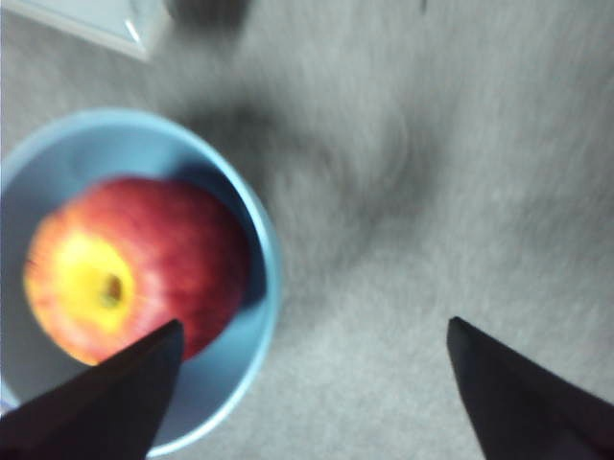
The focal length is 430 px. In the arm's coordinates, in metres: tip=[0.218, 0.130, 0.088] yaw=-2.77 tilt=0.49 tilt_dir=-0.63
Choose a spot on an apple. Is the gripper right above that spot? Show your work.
Apple: pixel (141, 253)
Going straight down, the gripper lands at: (358, 302)
Error right in the image ≈ -0.056 m
Error up in the image ≈ 0.022 m
Image right, in the arm's axes = (cos(yaw), sin(yaw)) = (cos(-2.77), sin(-2.77)) = (-0.932, -0.363)
Image up, in the arm's axes = (-sin(yaw), cos(yaw)) = (0.363, -0.932)
Move = error right · image right + error up · image up = -0.056 · (-0.932, -0.363) + 0.022 · (0.363, -0.932) = (0.060, 0.000) m
New position = tip + move = (0.218, 0.130) + (0.060, 0.000) = (0.278, 0.130) m
Distance to move = √(0.060² + 0.000²) = 0.060 m
Lined up (within 0.02 m)? 0.060 ≥ 0.02, so no
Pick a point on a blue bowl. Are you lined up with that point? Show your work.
Blue bowl: pixel (92, 146)
Going straight down, the gripper lands at: (358, 302)
Error right in the image ≈ -0.094 m
Error up in the image ≈ 0.061 m
Image right, in the arm's axes = (cos(yaw), sin(yaw)) = (cos(-2.77), sin(-2.77)) = (-0.932, -0.363)
Image up, in the arm's axes = (-sin(yaw), cos(yaw)) = (0.363, -0.932)
Move = error right · image right + error up · image up = -0.094 · (-0.932, -0.363) + 0.061 · (0.363, -0.932) = (0.110, -0.023) m
New position = tip + move = (0.218, 0.130) + (0.110, -0.023) = (0.328, 0.107) m
Distance to move = √(0.110² + (-0.023)²) = 0.112 m
Lined up (within 0.02 m)? 0.112 ≥ 0.02, so no
